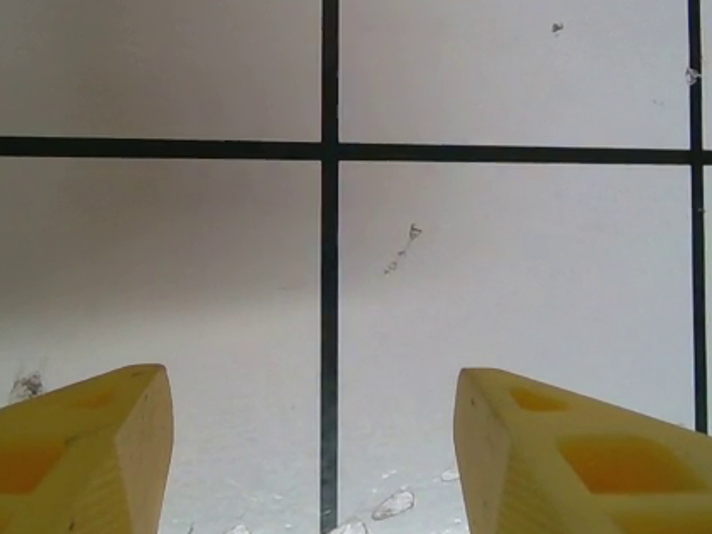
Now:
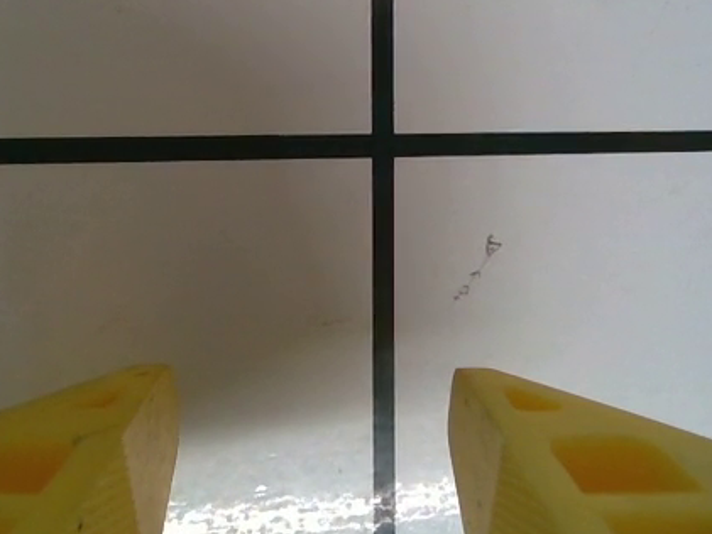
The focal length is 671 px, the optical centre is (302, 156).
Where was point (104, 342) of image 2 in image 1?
[108, 299]
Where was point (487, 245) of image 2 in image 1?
[411, 231]
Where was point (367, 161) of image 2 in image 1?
[317, 163]
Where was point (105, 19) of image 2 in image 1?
[119, 48]
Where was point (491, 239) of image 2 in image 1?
[413, 226]
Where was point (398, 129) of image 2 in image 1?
[342, 139]
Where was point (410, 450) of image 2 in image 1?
[350, 396]
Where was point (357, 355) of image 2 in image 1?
[308, 316]
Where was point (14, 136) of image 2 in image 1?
[45, 134]
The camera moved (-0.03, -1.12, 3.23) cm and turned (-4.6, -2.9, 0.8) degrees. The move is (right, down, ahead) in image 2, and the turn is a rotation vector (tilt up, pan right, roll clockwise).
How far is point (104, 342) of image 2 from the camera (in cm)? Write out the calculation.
Same point in image 1: (108, 299)
Lens distortion: small
Corrected for the turn = (108, 299) rotated by (4.6, 2.9, -0.8) degrees = (148, 244)
Disparity in y = 244 - 342 = -98 px
Pixels from centre = 244 - 156 = 88 px
Depth = (focal length · move down - pixels from centre · move ahead) / disparity = (671 · (-1.12) - 88 · 3.23) / (-98) = (-751.52 - 284.24) / (-98) = -1035.76 / (-98) = 10.6 cm
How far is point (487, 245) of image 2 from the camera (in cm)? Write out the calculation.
Same point in image 1: (411, 231)
Lens distortion: small
Corrected for the turn = (411, 231) rotated by (4.6, 2.9, -0.8) degrees = (446, 176)
Disparity in y = 176 - 245 = -69 px
Pixels from centre = 176 - 156 = 20 px
Depth = (focal length · move down - pixels from centre · move ahead) / disparity = (671 · (-1.12) - 20 · 3.23) / (-69) = (-751.52 - 64.6) / (-69) = -816.12 / (-69) = 11.8 cm
